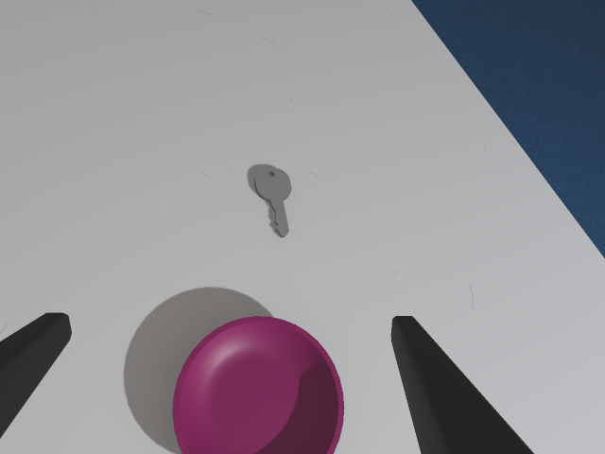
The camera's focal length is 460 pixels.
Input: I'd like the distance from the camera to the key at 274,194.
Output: Around 290 millimeters.
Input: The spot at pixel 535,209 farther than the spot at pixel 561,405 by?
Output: Around 68 millimeters.
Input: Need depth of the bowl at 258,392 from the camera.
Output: Around 235 millimeters.
